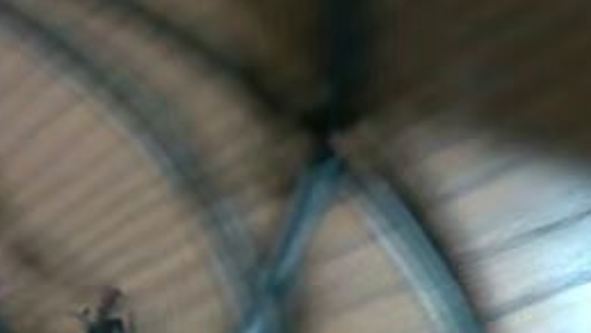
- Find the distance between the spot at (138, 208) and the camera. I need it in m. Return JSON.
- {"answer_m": 0.146}
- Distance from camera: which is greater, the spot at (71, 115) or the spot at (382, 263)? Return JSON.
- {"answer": "spot at (71, 115)"}
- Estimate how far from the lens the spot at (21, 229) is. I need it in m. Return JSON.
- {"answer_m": 0.166}
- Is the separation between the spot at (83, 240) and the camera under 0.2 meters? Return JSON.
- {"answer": true}
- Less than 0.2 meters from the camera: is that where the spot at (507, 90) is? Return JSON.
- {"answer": true}
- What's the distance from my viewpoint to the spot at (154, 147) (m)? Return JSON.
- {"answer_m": 0.138}
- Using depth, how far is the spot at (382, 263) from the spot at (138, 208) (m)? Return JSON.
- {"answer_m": 0.050}
